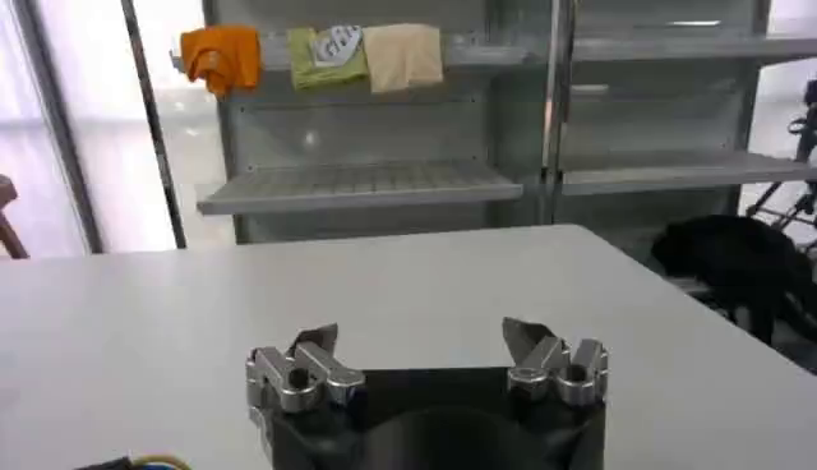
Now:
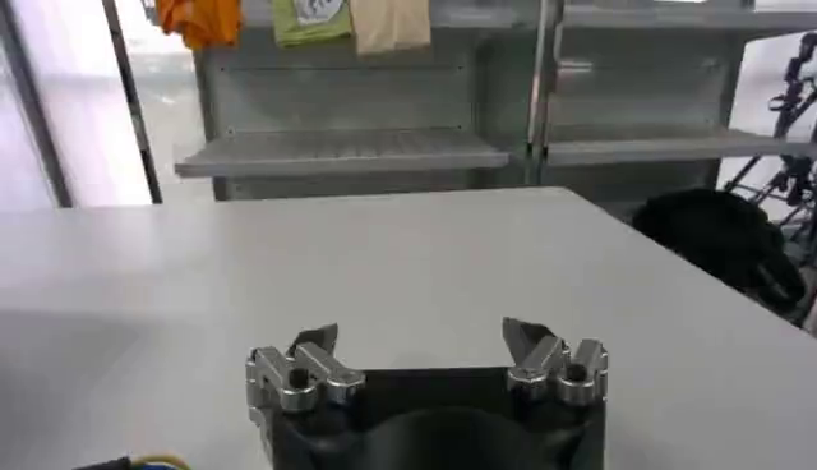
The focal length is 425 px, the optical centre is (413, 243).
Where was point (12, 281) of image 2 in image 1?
[42, 331]
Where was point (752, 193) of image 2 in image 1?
[776, 217]
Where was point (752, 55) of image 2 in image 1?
[768, 80]
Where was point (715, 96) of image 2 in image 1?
[732, 121]
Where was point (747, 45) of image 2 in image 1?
[762, 70]
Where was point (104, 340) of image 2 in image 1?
[126, 394]
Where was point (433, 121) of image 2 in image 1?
[447, 154]
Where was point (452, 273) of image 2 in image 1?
[466, 320]
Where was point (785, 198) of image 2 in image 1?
[812, 222]
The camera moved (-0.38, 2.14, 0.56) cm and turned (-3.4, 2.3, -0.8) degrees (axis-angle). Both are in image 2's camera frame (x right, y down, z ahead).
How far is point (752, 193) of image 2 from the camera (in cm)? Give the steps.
Match in image 1: (776, 217)
Lens distortion: small
Corrected for the turn = (776, 217) rotated by (3.4, -2.3, 0.8) degrees = (750, 198)
Disparity in y = 198 - 193 = 5 px, too small to triangulate
Depth ≈ 177.6 cm
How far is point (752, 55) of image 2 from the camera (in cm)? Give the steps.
Match in image 1: (768, 80)
Lens distortion: small
Corrected for the turn = (768, 80) rotated by (3.4, -2.3, 0.8) degrees = (750, 61)
Disparity in y = 61 - 55 = 6 px, too small to triangulate
Depth ≈ 160.4 cm
